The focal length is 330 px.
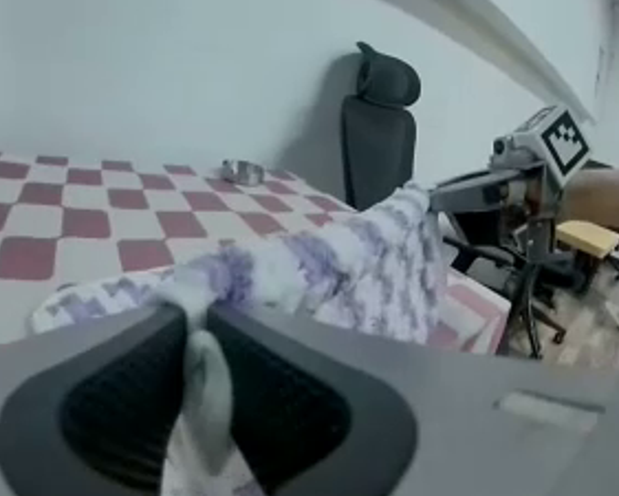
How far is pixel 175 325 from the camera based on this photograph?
10.2 centimetres

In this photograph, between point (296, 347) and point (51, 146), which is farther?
point (51, 146)

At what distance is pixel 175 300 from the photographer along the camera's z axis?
10.9 centimetres

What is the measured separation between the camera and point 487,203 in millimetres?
361

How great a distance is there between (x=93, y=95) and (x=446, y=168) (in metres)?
1.47

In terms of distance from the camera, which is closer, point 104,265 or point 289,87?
point 104,265

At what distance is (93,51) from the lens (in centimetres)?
48.8

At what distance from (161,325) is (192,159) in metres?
0.74

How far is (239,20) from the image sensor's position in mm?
651

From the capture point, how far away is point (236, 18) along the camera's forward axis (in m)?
0.64

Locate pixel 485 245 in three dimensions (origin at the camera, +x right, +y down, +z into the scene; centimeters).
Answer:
(21.4, 0.6, 42.2)

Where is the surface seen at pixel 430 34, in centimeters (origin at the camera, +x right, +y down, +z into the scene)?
(49.8, -73.3, 109.5)

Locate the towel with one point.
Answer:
(307, 265)

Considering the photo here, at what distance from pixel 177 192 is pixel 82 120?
11.27 inches

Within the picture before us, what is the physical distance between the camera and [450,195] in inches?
14.29

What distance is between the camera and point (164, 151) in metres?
0.70

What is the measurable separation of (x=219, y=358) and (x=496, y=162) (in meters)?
0.40

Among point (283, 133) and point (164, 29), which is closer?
point (164, 29)
